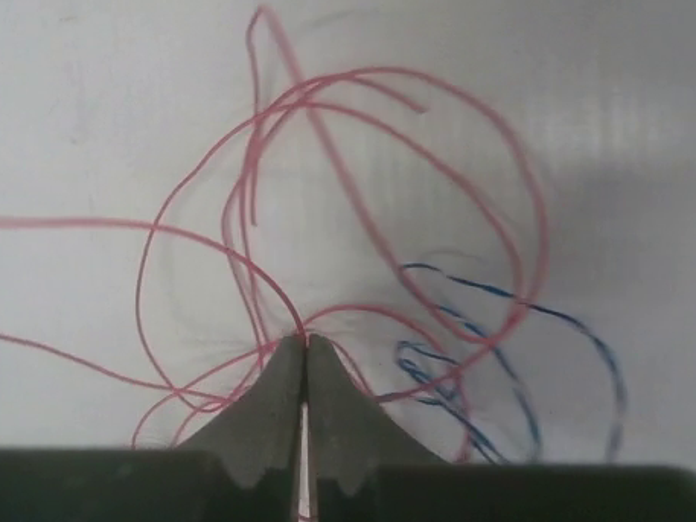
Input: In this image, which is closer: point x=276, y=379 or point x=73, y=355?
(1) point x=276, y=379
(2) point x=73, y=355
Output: (1)
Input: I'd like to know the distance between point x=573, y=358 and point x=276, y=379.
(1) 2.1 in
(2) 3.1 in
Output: (2)
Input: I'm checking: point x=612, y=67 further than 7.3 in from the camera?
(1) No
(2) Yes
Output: (1)
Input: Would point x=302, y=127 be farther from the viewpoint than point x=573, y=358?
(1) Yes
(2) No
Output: (1)
